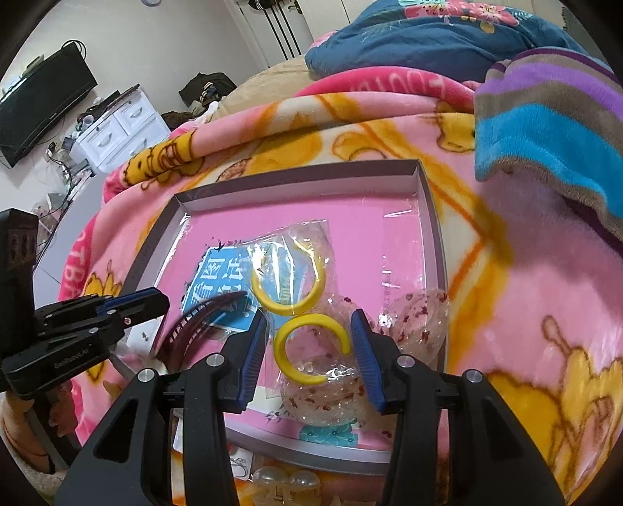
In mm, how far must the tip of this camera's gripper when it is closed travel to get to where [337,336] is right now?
20

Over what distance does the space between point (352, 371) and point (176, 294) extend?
0.201 metres

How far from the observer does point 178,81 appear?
4.809 feet

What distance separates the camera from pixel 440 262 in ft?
0.438

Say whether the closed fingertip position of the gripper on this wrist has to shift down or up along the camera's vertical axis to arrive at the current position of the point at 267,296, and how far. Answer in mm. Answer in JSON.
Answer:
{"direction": "up", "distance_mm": 18}

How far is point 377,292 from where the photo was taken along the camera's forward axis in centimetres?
16.9

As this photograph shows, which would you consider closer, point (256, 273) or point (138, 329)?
point (256, 273)

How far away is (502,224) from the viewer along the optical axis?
0.157m

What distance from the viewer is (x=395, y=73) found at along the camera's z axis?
26.4cm

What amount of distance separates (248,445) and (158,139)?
1617mm

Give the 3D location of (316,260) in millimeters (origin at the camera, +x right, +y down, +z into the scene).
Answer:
(3, 2, 111)

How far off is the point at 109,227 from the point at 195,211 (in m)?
0.246

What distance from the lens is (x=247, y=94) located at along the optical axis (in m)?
0.713

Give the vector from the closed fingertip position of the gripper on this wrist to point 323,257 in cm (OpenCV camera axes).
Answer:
(0.5, -3.6, -1.7)

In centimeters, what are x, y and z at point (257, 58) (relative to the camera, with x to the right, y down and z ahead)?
(-68.8, -264.0, 231.3)

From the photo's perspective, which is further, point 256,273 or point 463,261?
point 463,261

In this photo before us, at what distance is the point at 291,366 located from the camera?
107 millimetres

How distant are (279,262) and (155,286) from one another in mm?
223

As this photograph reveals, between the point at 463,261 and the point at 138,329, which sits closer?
the point at 463,261

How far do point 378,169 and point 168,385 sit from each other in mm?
218

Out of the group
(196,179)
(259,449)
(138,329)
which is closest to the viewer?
(259,449)

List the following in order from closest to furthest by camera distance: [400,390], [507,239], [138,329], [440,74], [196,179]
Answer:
[400,390] < [507,239] < [138,329] < [440,74] < [196,179]

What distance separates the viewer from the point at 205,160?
0.394 metres

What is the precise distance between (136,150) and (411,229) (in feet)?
4.961

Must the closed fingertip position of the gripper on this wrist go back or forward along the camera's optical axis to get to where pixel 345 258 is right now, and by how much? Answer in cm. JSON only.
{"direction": "forward", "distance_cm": 6.4}

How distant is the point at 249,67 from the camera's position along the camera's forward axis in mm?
2263

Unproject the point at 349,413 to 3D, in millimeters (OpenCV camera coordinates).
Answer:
(22, 85, 108)
